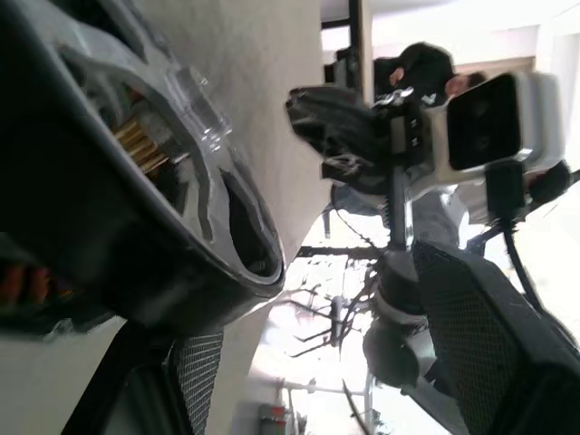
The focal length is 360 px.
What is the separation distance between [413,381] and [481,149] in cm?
25.0

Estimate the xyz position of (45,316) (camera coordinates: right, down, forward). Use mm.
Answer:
(-64, 25, 92)

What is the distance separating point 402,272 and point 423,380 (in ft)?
0.365

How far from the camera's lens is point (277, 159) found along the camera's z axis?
0.327 metres

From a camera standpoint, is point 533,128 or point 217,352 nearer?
point 217,352

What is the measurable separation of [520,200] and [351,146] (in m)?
0.083

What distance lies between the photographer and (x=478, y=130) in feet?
0.566

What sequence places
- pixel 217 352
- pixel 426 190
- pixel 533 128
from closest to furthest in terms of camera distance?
pixel 217 352 → pixel 533 128 → pixel 426 190

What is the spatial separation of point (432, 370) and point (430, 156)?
0.762 ft

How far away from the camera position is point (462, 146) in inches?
7.06

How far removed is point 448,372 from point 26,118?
0.299 feet

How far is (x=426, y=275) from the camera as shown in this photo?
0.310ft

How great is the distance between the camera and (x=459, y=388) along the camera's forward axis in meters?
0.073

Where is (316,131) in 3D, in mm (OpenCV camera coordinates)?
(12, -39, 155)

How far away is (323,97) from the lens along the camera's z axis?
0.505 ft

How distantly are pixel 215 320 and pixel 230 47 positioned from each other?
0.222 metres

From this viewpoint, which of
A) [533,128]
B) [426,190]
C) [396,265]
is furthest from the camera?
[396,265]

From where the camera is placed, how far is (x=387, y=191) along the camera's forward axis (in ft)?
0.633

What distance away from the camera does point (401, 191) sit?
18.7 centimetres

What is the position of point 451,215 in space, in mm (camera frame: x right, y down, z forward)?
(122, -4, 265)

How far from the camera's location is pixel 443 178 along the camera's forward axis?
18.8 centimetres

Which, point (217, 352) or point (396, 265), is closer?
point (217, 352)

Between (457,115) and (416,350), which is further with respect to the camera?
(416,350)
